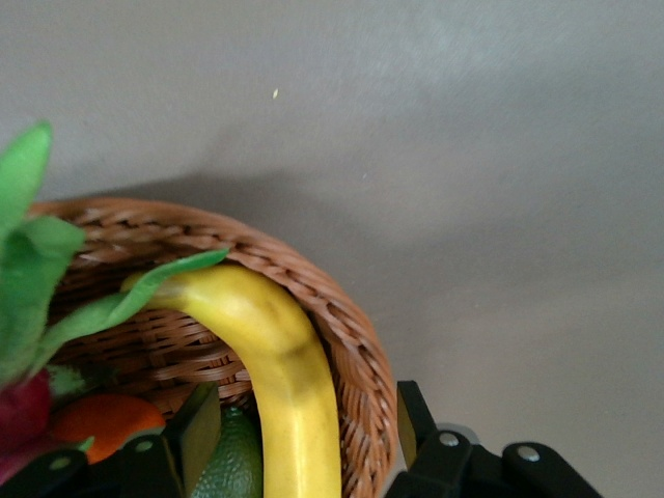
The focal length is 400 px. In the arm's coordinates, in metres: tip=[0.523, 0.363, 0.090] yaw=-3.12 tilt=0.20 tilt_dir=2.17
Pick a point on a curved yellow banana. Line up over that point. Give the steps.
Curved yellow banana: pixel (285, 382)
Where the gripper would land: (303, 350)
Offset right in the image ≈ -0.010 m
Offset up in the image ≈ -0.016 m
Image right, in the arm's axes = (cos(yaw), sin(yaw)) = (cos(-3.12), sin(-3.12)) = (-1.000, -0.022)
Image up, in the arm's axes = (-sin(yaw), cos(yaw)) = (0.022, -1.000)
Move = offset right × image right + offset up × image up = -0.010 × (-1.000, -0.022) + (-0.016) × (0.022, -1.000) = (0.010, 0.016) m
Target = tip + move = (0.523, 0.363) + (0.010, 0.016) = (0.533, 0.379) m
Distance to move = √(0.010² + 0.016²) = 0.019 m
Lined up already (within 0.02 m)? 0.019 < 0.02, so yes
